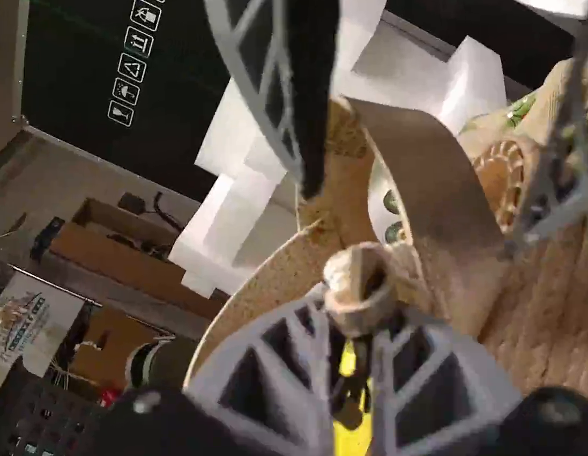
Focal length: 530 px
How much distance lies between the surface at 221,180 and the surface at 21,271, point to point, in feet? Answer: 4.6
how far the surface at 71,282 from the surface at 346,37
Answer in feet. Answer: 7.5
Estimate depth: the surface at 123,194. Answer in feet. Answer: 10.5
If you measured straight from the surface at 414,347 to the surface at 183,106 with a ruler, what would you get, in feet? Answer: 4.4
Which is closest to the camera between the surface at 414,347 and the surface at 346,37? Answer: surface at 414,347
